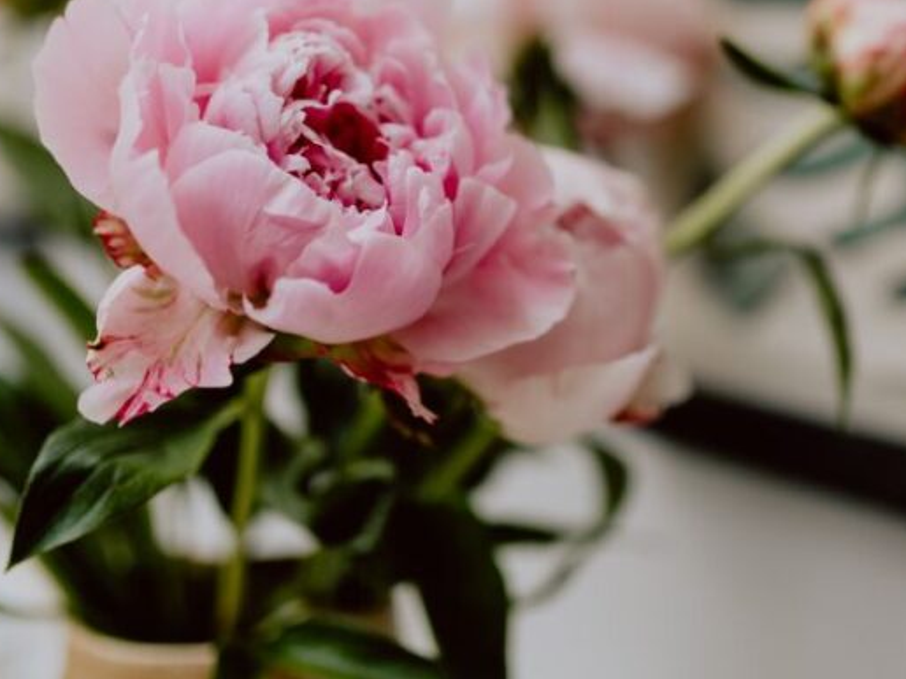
the peony bloom at (294,181)-the green stem at (243,502) closer to camera: the peony bloom
the green stem at (243,502) width: 0.2 inches
the pink flower petal at (83,88) depth estimate: 21.5 inches
